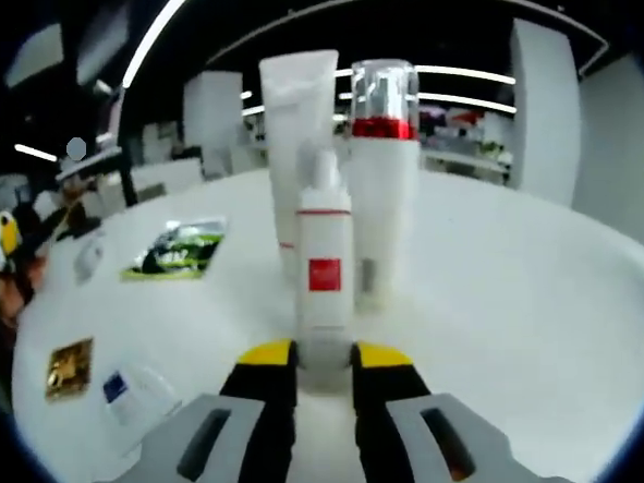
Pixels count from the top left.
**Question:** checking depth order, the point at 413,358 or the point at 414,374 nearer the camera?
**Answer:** the point at 414,374

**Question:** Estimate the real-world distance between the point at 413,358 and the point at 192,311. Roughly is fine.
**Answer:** 0.17 m

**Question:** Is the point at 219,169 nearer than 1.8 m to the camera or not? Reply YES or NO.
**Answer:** NO

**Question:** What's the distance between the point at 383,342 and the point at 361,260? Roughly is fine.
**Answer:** 0.06 m

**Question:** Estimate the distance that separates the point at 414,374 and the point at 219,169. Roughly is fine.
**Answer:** 4.18 m

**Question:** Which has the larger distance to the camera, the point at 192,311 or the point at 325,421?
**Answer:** the point at 192,311

